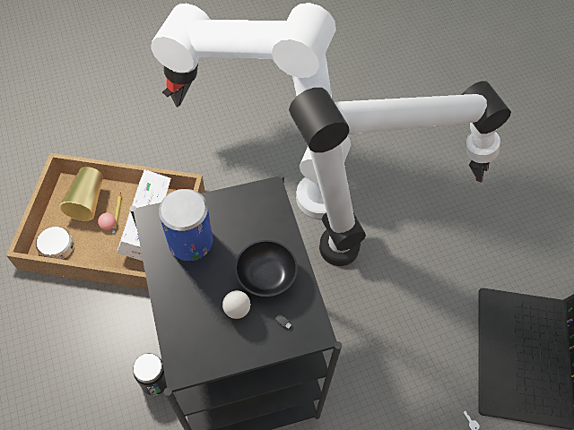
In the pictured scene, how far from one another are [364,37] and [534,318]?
3.256 feet

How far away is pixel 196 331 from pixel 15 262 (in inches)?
28.88

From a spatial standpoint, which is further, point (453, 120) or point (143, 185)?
point (143, 185)

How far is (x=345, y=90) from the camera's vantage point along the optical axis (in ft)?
6.070

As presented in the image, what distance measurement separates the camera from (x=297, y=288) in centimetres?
100.8

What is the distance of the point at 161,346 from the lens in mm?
954

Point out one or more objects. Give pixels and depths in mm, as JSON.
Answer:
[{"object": "jar", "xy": [150, 374], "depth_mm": 1306}, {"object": "cup", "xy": [82, 194], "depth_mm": 1522}]

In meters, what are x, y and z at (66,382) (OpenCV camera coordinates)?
(-0.490, 0.374, 1.399)

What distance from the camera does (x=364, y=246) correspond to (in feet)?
5.217

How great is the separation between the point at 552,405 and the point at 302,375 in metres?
0.646

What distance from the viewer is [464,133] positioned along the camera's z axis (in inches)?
70.09

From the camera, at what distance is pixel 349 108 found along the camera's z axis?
108.6 centimetres

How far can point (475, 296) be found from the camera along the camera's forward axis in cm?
152.9

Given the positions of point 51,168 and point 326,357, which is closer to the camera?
point 326,357

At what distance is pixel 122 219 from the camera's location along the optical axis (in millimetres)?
1609

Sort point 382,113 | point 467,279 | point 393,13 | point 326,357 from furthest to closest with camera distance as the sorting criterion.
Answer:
point 393,13
point 467,279
point 326,357
point 382,113

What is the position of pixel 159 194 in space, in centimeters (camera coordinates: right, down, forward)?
(-31.1, -4.9, 153.0)

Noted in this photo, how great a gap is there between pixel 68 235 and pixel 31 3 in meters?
0.902
